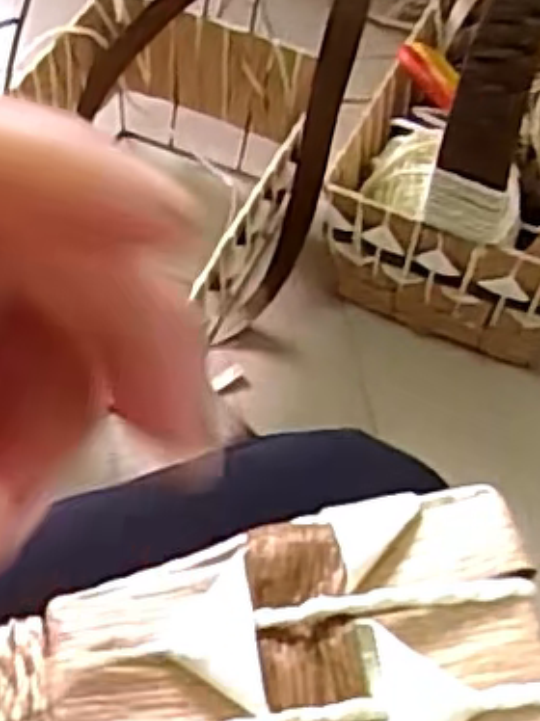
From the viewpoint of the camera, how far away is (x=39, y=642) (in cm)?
23.5

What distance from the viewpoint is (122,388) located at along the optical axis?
17.1cm

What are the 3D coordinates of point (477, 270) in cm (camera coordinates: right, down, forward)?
(16.3, -7.0, 86.6)

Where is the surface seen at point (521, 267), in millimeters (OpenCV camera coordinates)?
(192, -71, 840)

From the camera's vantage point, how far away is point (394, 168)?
0.91 m

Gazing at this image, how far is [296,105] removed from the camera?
3.234 feet

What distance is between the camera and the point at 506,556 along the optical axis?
0.778 feet

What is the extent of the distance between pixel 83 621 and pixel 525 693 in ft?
0.30

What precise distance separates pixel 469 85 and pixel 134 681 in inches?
22.18

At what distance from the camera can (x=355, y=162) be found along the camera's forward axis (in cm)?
95.2

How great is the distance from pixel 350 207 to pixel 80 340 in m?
0.71

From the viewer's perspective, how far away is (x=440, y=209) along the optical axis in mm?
819

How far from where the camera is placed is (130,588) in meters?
0.24

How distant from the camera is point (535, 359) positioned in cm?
98.1

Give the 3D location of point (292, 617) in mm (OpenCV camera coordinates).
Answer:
(5, 53, 229)

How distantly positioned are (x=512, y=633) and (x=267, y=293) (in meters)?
0.74
